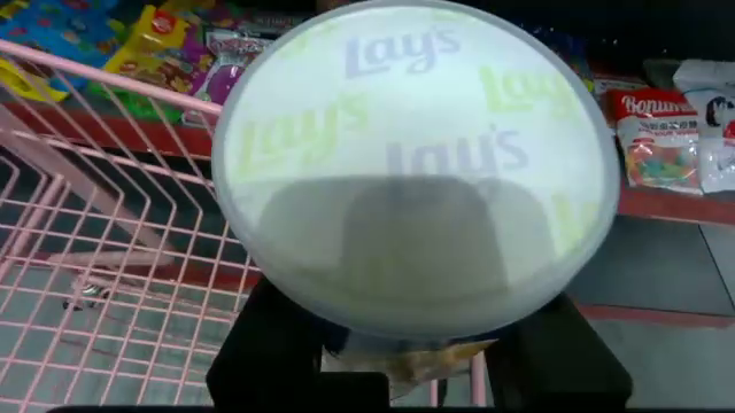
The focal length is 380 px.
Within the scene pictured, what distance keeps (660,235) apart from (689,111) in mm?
617

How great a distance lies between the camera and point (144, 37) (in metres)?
0.497

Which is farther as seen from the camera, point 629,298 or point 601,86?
point 629,298

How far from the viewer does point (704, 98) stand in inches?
23.55

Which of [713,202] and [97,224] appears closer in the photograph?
[713,202]

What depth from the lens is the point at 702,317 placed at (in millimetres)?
979

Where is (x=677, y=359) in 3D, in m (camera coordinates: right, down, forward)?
(0.833, 0.392, 1.003)

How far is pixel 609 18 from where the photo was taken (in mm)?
625

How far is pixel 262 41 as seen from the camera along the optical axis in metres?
0.522

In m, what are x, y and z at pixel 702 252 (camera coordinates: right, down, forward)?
(0.947, 0.111, 1.053)

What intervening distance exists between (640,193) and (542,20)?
0.322 metres

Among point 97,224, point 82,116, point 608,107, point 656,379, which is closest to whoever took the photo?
point 82,116

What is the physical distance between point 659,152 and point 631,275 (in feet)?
1.798

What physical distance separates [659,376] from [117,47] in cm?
136.1

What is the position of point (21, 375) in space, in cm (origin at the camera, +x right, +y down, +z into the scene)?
(-67.9, 31.8, 73.7)

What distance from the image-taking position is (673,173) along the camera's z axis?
0.557 m

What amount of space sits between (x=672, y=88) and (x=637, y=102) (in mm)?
93

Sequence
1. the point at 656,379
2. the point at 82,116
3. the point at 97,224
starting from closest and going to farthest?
the point at 82,116 < the point at 97,224 < the point at 656,379

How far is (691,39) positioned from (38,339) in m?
1.387

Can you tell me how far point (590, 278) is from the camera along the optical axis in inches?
37.36

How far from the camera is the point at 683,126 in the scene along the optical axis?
0.568 metres

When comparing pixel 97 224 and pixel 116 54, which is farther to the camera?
pixel 97 224

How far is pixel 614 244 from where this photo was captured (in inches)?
39.69
